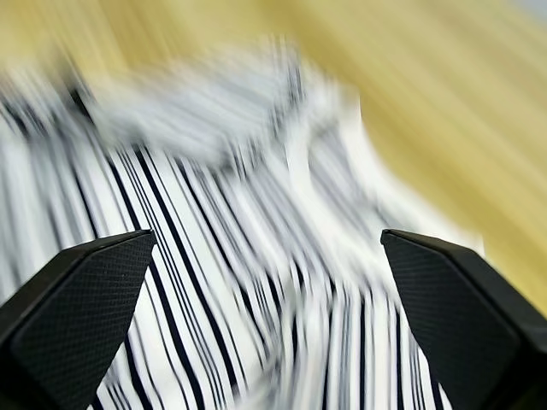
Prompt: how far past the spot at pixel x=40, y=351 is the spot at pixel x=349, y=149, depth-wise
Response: Approximately 167 millimeters

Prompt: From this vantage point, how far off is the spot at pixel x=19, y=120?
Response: Approximately 164 millimeters

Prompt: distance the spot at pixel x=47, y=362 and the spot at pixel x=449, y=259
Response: Approximately 92 millimeters

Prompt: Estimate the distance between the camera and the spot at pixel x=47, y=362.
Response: Approximately 52 millimeters

